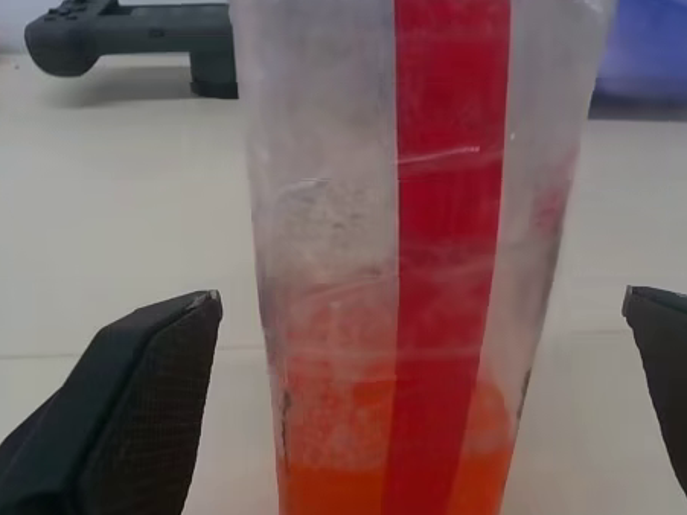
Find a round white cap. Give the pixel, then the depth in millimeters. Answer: Not in view
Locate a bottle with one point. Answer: (415, 253)
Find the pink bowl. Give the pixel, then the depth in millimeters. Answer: No pink bowl visible
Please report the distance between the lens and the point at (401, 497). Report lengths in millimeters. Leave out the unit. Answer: 99
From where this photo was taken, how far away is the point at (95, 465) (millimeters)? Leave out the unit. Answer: 61
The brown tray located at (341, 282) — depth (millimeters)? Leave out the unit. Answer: Can't see any brown tray
